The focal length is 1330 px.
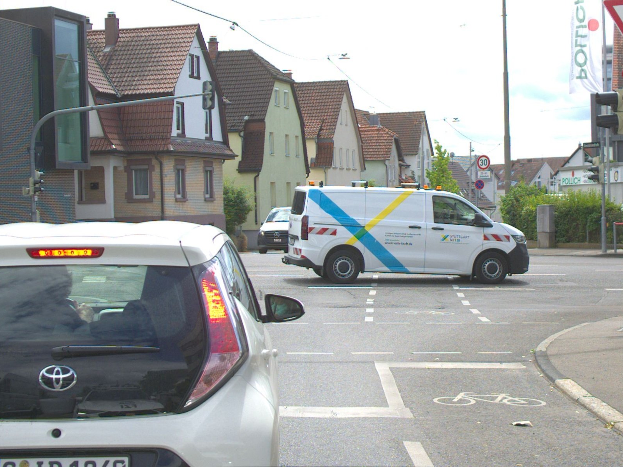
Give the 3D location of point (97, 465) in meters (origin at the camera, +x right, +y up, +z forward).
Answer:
(-0.76, -0.82, 4.73)

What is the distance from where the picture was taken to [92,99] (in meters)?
54.2

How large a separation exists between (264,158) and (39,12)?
82.1ft

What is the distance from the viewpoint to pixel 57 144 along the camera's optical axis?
170ft

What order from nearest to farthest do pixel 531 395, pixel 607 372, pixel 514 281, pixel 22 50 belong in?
pixel 531 395, pixel 607 372, pixel 514 281, pixel 22 50

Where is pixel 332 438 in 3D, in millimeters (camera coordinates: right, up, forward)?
(143, -1386, 9083)

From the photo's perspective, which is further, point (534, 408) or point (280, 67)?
point (280, 67)

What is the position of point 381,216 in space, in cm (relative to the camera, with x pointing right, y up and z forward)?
(140, 35, 2689)

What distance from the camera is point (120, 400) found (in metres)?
4.80

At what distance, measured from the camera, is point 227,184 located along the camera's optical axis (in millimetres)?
68374

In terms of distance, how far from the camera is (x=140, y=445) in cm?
478

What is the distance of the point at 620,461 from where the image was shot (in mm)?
8392

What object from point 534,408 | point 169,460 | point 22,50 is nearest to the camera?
point 169,460

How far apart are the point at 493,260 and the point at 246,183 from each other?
48.7 metres

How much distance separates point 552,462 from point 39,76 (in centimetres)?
4451

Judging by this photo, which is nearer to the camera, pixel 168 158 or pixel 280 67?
pixel 168 158

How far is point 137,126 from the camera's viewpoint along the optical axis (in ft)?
205

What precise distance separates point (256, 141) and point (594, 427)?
6624 cm

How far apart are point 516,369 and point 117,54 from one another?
54554mm

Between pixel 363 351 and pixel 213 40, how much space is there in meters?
52.7

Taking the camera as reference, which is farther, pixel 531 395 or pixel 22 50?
pixel 22 50

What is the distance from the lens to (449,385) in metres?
11.9

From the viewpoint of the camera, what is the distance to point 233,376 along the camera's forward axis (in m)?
4.94
